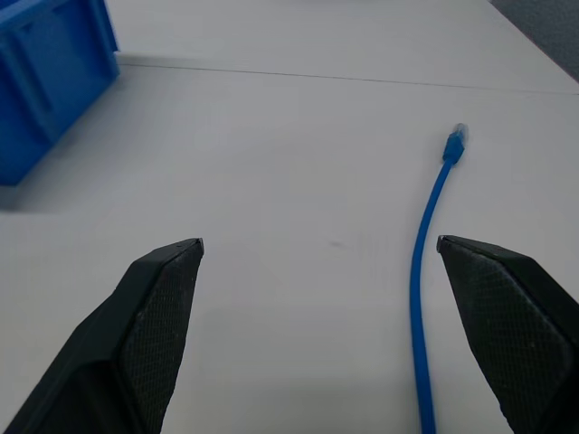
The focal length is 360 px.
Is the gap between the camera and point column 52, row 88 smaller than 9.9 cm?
no
